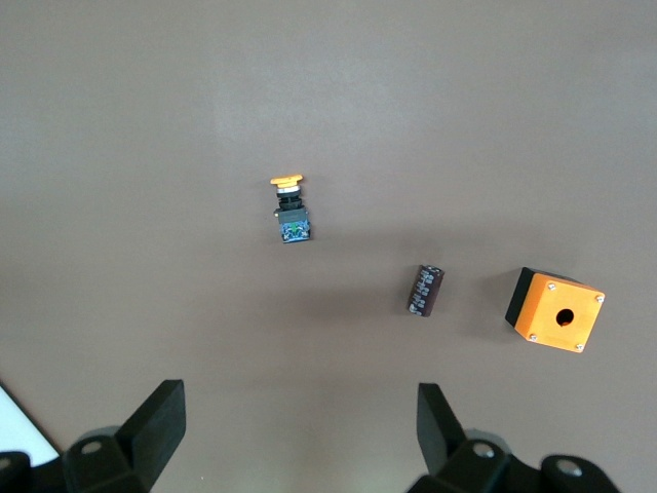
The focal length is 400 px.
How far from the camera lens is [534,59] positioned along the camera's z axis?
0.46 meters

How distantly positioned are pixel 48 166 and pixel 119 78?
0.15 m

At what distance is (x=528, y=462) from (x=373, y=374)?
0.891 feet

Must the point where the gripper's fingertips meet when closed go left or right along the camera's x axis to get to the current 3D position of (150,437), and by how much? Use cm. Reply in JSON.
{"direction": "left", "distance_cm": 4.5}

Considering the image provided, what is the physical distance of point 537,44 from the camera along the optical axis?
1.505 ft

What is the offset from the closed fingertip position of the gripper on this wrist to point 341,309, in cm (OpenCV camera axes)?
(2.4, 2.3, 36.9)

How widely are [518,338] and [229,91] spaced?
49.3cm

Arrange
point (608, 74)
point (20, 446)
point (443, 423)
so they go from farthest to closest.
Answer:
point (20, 446)
point (608, 74)
point (443, 423)

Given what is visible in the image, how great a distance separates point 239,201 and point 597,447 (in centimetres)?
61.5

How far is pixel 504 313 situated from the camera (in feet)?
1.74

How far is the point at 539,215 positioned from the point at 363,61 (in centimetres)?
29.0

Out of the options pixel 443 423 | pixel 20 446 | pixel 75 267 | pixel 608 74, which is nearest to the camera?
pixel 443 423

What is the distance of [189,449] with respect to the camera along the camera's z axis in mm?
584

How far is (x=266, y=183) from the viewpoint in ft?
1.64

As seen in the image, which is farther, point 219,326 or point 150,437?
point 219,326

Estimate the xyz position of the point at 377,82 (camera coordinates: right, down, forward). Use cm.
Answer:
(5.5, -19.7, 47.1)

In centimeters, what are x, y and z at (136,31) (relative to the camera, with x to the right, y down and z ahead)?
(-23.0, -25.6, 46.4)

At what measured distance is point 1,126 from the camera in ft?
1.61

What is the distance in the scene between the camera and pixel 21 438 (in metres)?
0.57

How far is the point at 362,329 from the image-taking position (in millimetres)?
538

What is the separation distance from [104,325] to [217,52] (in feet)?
1.28

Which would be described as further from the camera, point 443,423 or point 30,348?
point 30,348

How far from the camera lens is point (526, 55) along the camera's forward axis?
0.46 m

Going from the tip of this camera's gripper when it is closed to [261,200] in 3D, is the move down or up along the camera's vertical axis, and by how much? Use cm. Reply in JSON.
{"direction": "up", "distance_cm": 12.0}

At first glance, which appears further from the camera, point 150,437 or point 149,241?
point 149,241

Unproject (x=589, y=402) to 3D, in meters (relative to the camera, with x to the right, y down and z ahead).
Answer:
(0.366, 0.218, 0.556)

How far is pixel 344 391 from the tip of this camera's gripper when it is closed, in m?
0.42
